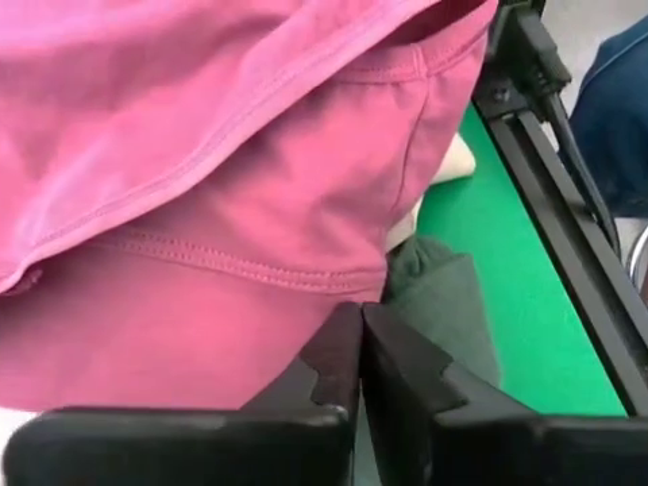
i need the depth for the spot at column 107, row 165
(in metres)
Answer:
approximately 0.102 metres
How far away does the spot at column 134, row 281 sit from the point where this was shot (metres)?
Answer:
approximately 0.107 metres
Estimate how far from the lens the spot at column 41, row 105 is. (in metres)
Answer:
approximately 0.109 metres
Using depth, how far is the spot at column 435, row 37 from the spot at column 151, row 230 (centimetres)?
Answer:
approximately 8.3 centimetres
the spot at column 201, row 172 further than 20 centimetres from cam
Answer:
no
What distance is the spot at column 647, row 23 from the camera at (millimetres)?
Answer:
approximately 418 millimetres
